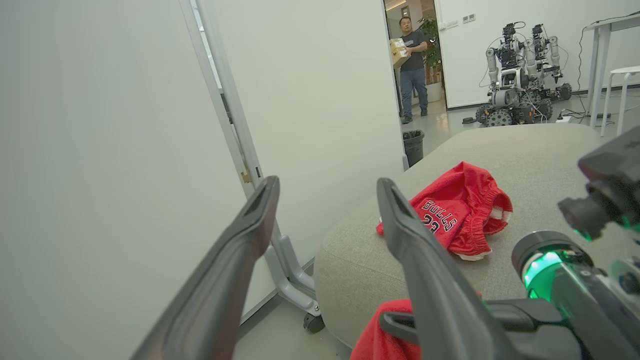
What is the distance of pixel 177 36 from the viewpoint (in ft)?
2.027

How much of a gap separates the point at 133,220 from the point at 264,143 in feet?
1.348

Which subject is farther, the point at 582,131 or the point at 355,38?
the point at 355,38

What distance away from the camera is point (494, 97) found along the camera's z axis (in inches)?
89.97

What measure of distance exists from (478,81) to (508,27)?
902 mm

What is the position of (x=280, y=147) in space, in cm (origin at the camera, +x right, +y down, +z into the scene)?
(-13.4, -8.5, 84.8)

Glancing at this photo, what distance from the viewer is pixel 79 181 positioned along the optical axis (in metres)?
0.489

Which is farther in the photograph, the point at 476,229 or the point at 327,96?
the point at 327,96

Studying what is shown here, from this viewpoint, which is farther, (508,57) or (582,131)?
(508,57)

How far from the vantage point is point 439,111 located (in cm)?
403.5

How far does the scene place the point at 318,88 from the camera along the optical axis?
964 mm

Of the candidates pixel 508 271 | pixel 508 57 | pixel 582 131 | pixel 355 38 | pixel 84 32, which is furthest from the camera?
pixel 508 57

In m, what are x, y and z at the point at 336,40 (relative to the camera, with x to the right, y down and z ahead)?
(0.070, -0.556, 1.028)

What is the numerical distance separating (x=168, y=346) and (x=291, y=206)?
0.845m

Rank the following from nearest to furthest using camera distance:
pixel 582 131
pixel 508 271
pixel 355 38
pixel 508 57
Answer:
pixel 508 271 < pixel 582 131 < pixel 355 38 < pixel 508 57

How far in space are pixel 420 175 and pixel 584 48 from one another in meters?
3.389

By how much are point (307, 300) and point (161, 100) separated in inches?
27.45

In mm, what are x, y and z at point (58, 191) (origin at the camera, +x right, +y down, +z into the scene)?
(-526, 39, 466)

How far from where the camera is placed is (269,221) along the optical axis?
91 millimetres

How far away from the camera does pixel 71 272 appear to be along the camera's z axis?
0.479 m

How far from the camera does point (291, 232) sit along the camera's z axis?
89.1 cm

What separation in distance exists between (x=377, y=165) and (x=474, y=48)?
3.084m

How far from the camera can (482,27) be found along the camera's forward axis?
3.043m
